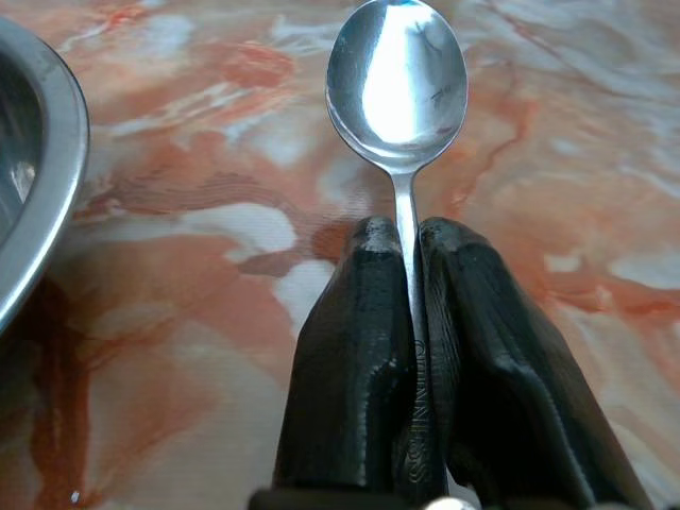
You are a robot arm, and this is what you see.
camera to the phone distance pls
I can't answer that: there isn't a phone in the photo.
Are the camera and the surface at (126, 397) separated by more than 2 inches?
yes
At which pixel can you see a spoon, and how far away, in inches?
(400, 86), 5.0 inches
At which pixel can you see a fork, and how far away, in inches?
I don't see the fork anywhere in the frame.
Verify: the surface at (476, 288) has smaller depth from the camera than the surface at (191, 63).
yes
